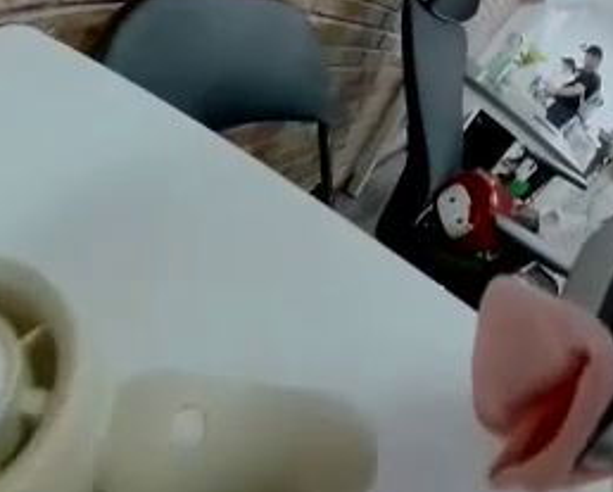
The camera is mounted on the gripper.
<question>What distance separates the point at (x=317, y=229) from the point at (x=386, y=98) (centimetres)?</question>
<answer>about 139.9 cm</answer>
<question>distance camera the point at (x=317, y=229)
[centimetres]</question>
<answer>about 21.6 cm</answer>
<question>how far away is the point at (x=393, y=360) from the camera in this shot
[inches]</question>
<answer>about 6.4 in</answer>
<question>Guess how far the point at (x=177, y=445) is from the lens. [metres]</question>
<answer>about 0.111 m</answer>
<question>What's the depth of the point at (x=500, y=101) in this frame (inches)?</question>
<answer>about 50.8 in</answer>
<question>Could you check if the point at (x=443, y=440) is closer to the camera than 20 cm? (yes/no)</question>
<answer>yes</answer>
